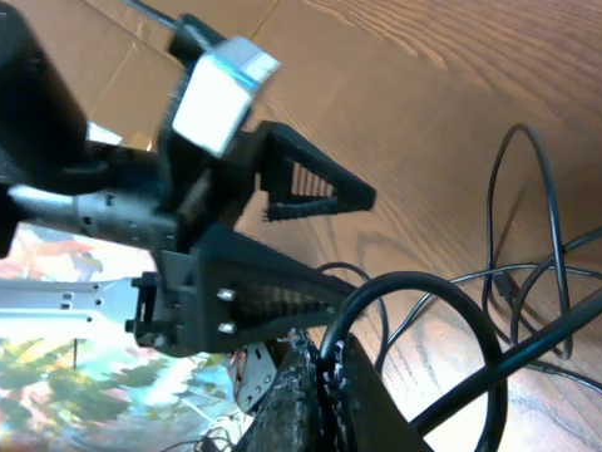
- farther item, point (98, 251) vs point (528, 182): point (98, 251)
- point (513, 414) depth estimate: 31.5cm
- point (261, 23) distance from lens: 84.4cm
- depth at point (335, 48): 64.5cm
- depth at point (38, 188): 20.0cm
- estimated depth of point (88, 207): 21.5cm
